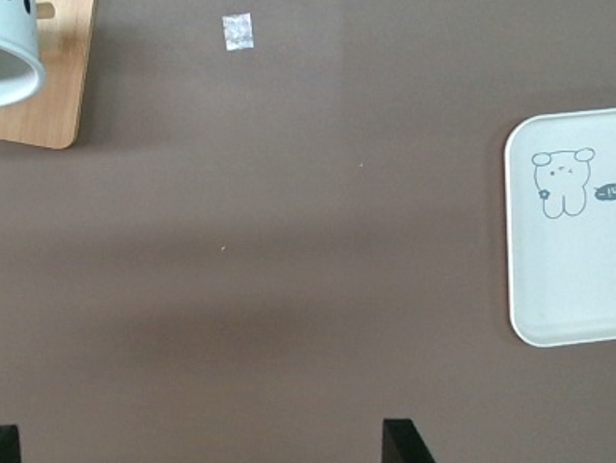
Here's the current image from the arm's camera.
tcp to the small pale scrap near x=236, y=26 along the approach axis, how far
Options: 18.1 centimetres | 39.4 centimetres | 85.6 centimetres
39.4 centimetres
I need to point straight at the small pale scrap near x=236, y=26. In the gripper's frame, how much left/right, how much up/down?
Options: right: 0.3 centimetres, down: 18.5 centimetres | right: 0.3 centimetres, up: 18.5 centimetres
right: 0.3 centimetres, up: 18.5 centimetres
